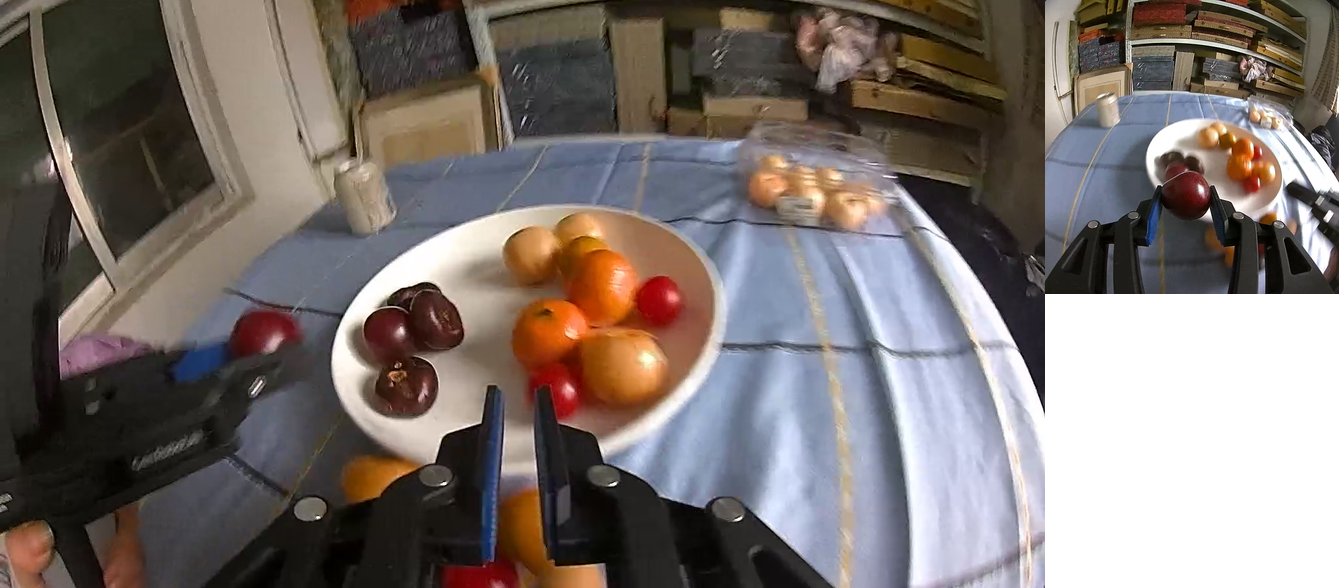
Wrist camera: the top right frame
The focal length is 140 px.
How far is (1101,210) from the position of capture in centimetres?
16.6

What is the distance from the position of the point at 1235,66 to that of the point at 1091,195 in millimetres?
1418

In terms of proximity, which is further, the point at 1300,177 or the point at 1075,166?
the point at 1300,177

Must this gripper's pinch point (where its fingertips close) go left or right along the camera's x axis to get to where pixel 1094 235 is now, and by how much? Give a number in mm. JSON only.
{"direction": "left", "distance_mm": 47}

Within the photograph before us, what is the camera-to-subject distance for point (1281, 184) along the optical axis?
0.198 meters

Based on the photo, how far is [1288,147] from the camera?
355mm

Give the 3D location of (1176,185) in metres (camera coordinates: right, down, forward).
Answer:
(-0.011, 0.027, 0.096)

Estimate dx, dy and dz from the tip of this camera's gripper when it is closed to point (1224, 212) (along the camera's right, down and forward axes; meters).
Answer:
(0.026, 0.000, -0.048)

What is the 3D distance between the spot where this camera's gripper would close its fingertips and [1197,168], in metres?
0.079

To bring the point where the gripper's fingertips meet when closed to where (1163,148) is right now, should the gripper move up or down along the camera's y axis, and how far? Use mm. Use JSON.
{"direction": "up", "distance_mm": 39}

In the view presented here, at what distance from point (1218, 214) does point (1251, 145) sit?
20.0 centimetres

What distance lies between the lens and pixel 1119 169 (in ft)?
0.772

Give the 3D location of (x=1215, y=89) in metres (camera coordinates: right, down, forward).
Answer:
(0.229, -0.547, 1.250)

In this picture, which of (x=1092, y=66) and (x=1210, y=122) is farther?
(x=1092, y=66)

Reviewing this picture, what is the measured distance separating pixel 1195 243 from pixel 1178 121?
1.042 ft

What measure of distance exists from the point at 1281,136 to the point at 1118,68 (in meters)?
1.296

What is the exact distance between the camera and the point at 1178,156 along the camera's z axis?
0.764 feet

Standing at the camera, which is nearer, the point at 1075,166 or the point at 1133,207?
the point at 1133,207

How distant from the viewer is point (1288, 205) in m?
0.204

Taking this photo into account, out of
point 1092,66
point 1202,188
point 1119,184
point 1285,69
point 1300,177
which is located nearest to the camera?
point 1202,188

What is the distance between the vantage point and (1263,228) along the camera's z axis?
0.221 feet

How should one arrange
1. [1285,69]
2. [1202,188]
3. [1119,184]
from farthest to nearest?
[1285,69], [1119,184], [1202,188]

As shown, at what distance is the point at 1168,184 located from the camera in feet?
0.330

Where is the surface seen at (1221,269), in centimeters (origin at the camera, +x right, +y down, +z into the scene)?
(4.1, 15.6, 12.5)

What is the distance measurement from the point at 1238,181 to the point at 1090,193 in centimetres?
26.1

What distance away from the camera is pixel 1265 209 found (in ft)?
0.525

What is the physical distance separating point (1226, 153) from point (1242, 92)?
4.019 ft
